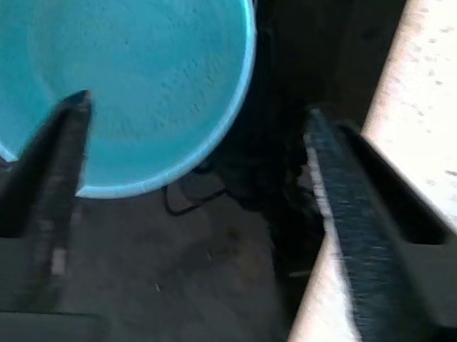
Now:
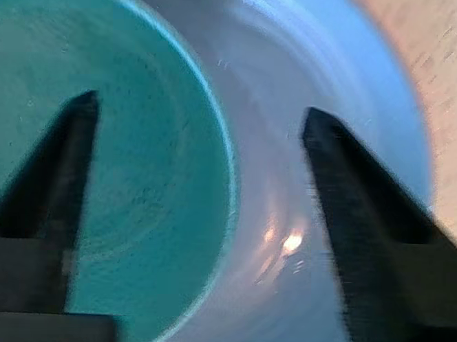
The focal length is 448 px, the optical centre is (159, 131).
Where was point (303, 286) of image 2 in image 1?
out of view
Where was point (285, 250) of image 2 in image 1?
out of view
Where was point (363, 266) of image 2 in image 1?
on the gripper
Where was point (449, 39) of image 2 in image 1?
out of view
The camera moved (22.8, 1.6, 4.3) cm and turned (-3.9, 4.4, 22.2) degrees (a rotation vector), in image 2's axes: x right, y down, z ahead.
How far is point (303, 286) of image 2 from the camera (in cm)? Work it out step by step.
Match in image 1: out of view, so can't triangulate
Depth ≈ 19.7 cm
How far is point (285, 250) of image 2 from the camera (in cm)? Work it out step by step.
Match in image 1: out of view, so can't triangulate
Depth ≈ 19.1 cm
